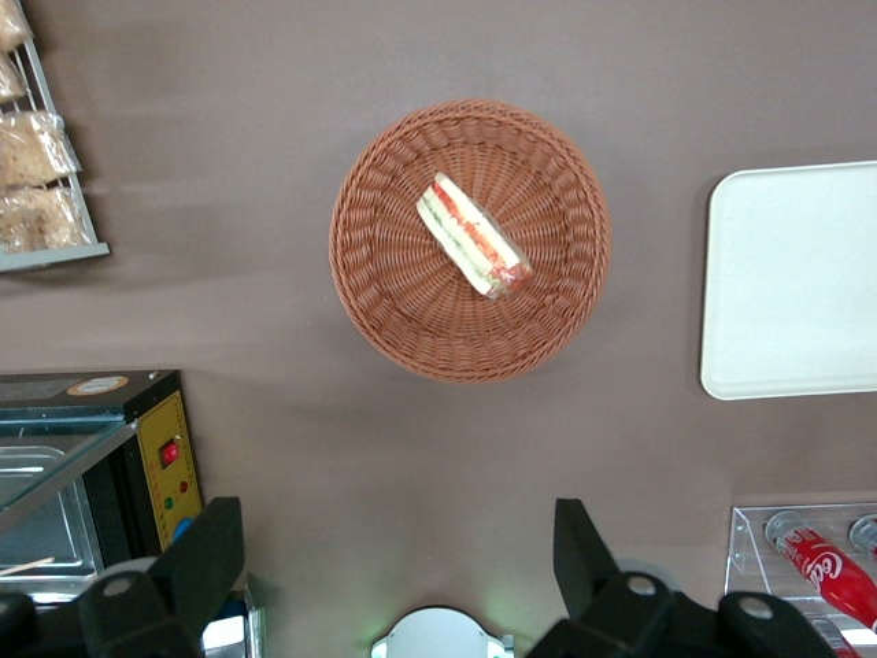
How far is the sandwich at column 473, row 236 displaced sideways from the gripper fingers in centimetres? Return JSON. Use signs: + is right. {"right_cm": 4.3}
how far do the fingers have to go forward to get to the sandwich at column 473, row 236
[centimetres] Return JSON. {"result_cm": 35.5}
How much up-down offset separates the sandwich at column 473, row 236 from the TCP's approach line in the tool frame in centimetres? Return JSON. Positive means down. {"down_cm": -8.8}
